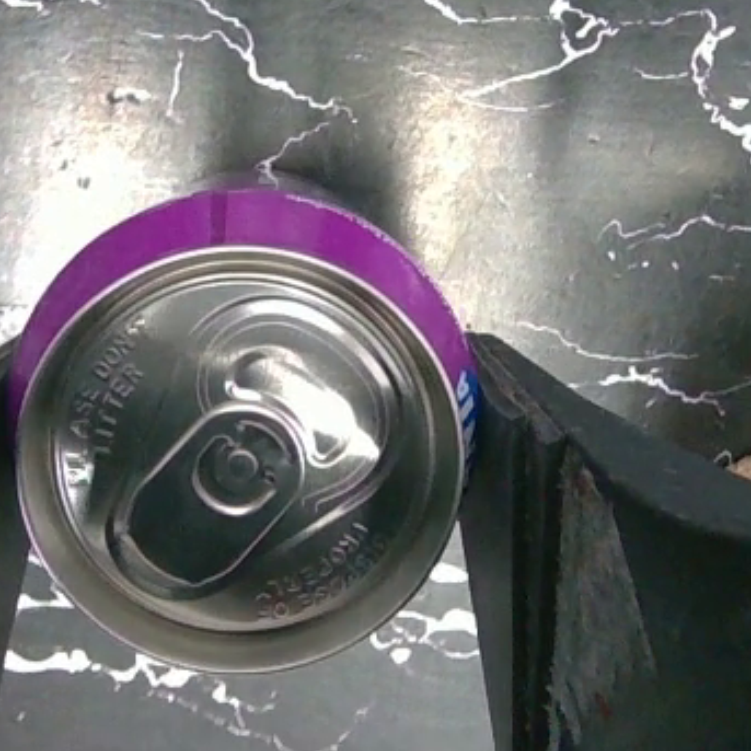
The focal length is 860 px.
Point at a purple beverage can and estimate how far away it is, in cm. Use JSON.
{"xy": [246, 384], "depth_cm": 10.5}
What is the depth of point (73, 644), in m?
0.237
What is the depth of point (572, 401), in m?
0.108
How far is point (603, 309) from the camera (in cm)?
22.2
